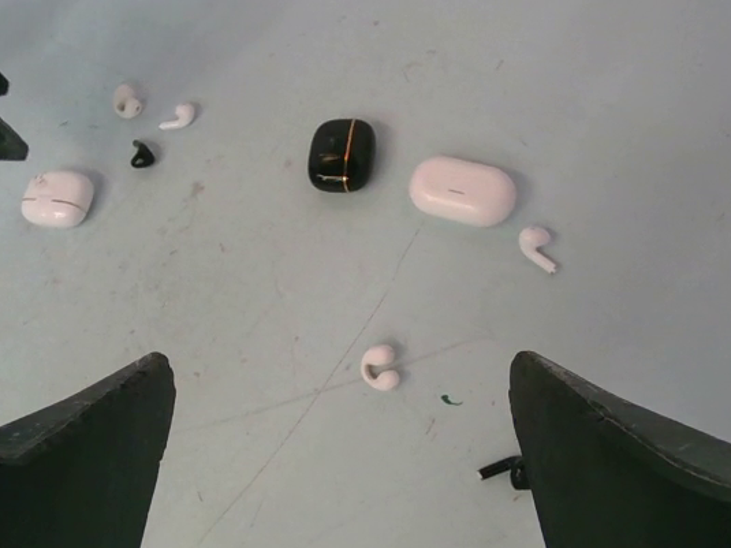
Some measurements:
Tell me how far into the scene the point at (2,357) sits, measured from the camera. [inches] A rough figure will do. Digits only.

16

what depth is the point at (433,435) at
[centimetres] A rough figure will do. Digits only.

33

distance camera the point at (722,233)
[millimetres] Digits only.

348

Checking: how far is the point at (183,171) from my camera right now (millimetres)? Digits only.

441

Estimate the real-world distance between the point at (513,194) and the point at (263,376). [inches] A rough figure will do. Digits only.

8

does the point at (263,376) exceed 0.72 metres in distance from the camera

No

